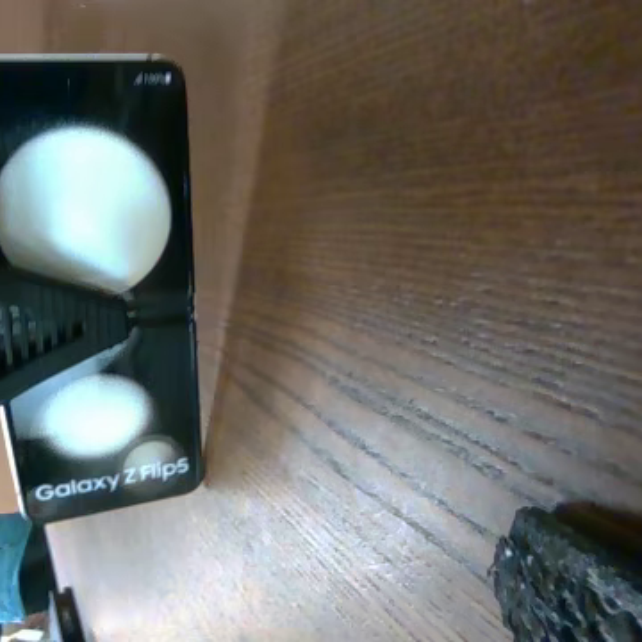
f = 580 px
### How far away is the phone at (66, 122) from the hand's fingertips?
Roughly 11.8 cm.

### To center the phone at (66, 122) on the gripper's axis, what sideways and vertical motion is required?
4.7 cm to the left, 5.5 cm up.

